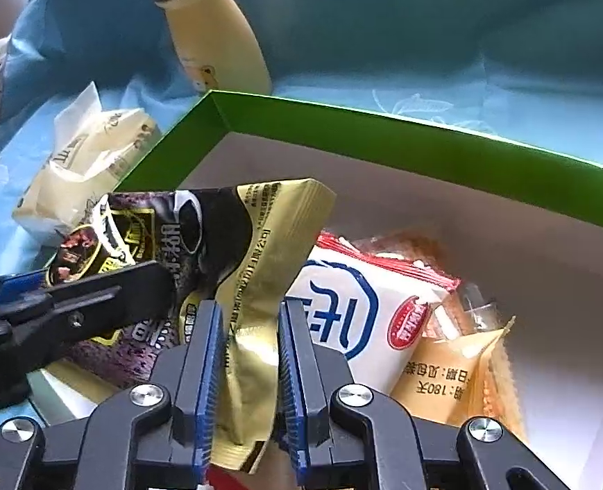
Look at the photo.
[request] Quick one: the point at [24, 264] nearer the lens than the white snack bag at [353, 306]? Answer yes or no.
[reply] no
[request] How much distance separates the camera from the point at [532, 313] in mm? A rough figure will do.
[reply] 187mm
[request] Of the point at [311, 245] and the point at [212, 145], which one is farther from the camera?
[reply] the point at [212, 145]
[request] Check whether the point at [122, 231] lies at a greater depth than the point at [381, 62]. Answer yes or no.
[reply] no
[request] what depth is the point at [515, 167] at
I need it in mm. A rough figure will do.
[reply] 169mm
